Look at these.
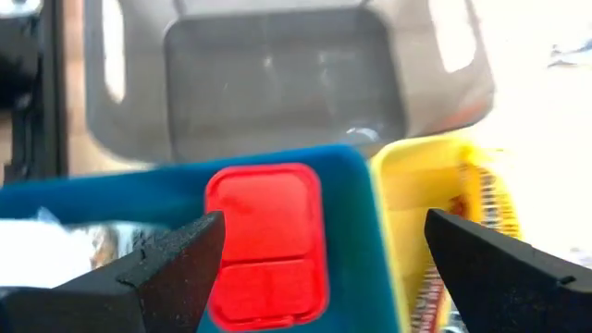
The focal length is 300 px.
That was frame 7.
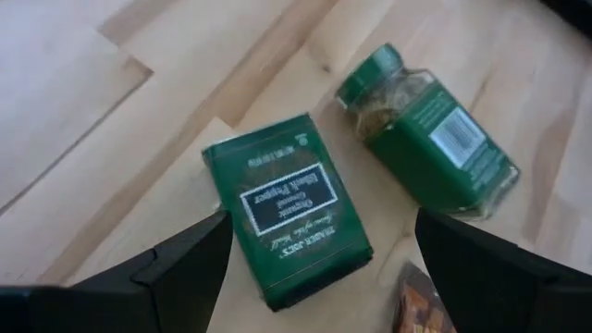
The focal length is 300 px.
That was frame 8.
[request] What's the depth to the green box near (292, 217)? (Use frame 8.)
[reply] About 0.141 meters from the camera.
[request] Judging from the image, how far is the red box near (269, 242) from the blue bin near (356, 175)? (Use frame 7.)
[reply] Around 0.060 meters, point to point.
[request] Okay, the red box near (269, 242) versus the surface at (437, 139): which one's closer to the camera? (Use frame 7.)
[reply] The closer one is the red box near (269, 242).
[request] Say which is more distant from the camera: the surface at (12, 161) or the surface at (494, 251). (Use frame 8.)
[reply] My answer is the surface at (12, 161).
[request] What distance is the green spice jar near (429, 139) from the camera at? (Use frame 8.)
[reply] The green spice jar near (429, 139) sits about 0.155 meters away.
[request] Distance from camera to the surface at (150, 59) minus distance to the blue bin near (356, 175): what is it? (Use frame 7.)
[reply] Depth difference is 0.060 meters.
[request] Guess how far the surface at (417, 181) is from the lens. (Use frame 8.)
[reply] 0.175 meters from the camera.
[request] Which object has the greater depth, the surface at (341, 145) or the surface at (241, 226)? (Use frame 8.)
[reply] The surface at (341, 145) is the more distant one.
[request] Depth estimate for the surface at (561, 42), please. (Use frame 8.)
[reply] Approximately 0.268 meters.
